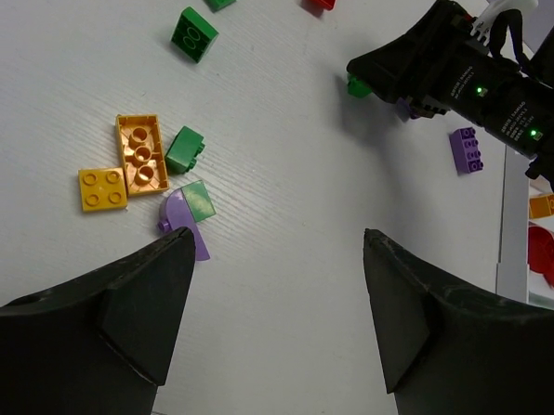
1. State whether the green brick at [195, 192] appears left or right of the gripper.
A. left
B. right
A
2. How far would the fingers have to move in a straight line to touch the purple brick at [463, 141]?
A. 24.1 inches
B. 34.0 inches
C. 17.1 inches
C
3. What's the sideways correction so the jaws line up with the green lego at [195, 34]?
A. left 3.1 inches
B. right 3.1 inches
A
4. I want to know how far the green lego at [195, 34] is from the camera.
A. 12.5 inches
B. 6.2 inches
A
